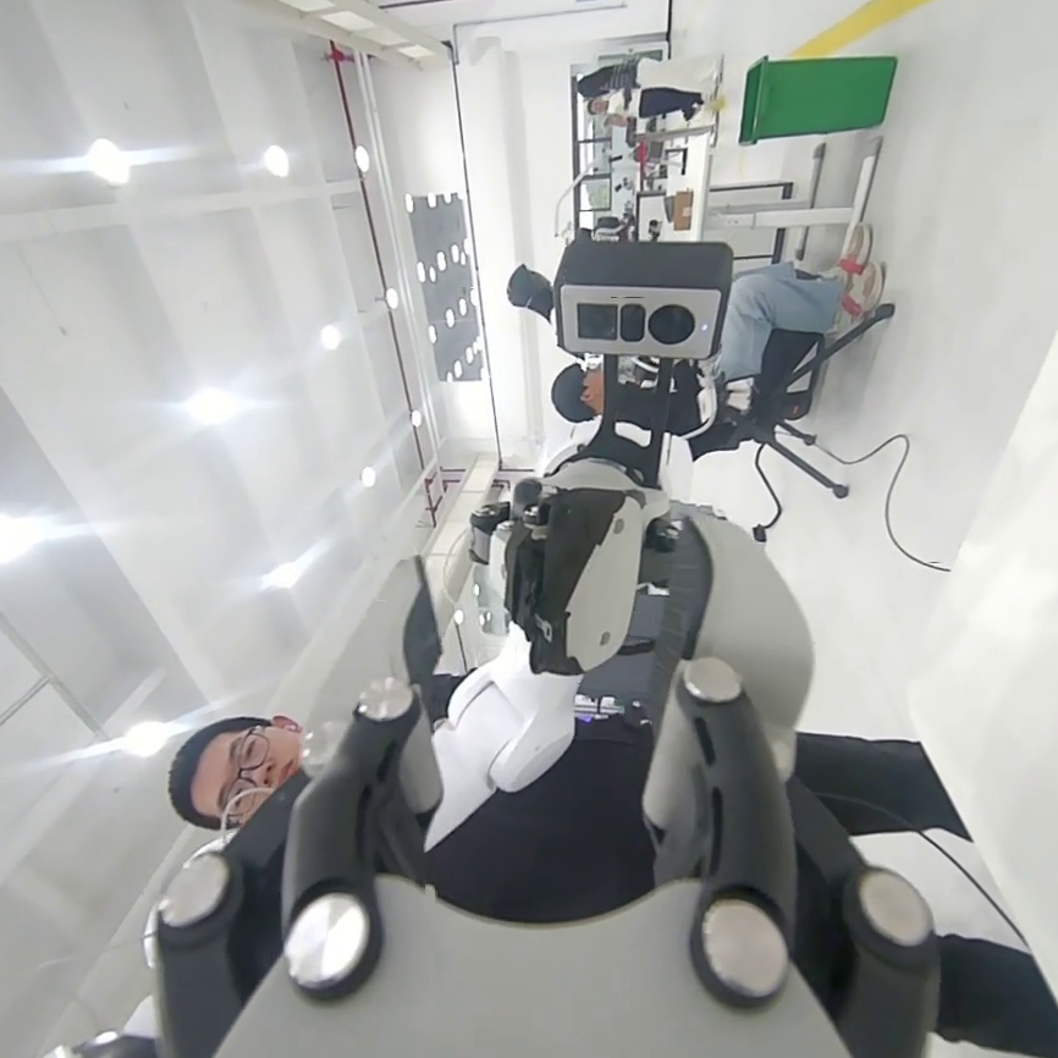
> How long do you think the green bin is in meters?
Around 0.49 meters.
> please estimate depth for the green bin
[meters]
Around 1.89 meters.
